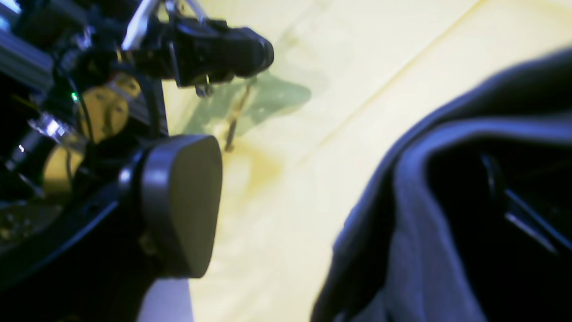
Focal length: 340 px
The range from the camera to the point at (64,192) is 37 cm.
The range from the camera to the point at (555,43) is 21 cm.
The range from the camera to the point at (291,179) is 31 cm.
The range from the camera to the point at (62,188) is 37 cm.
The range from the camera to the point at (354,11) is 36 cm.
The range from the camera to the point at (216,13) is 59 cm.
